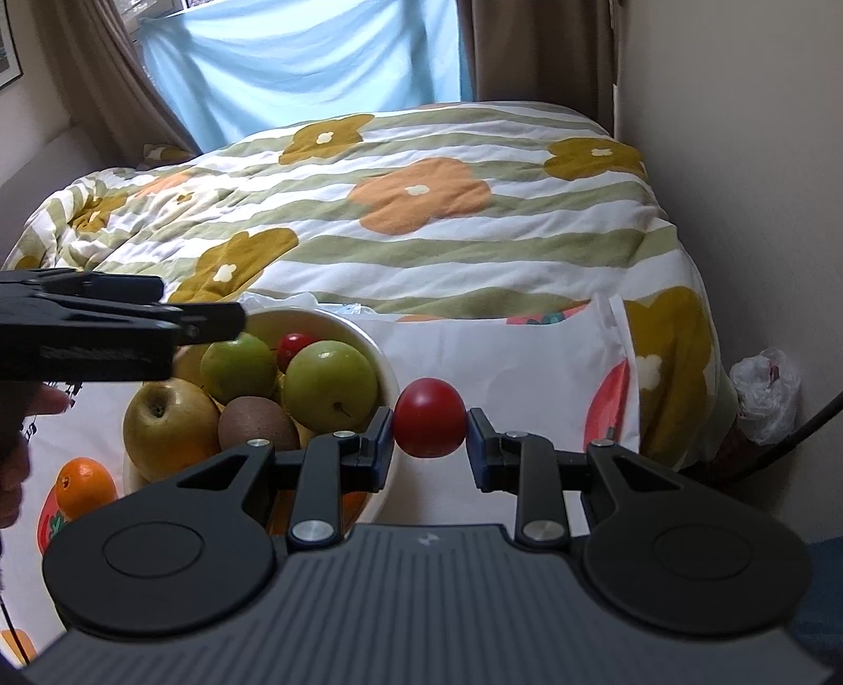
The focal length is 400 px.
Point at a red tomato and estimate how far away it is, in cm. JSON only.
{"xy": [428, 422], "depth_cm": 13.1}
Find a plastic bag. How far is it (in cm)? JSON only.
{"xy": [762, 391], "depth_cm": 45.6}
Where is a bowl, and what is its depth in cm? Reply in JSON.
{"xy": [270, 324], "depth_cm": 27.7}
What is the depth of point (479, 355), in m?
0.270
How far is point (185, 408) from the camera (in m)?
0.198
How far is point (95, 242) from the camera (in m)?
0.875
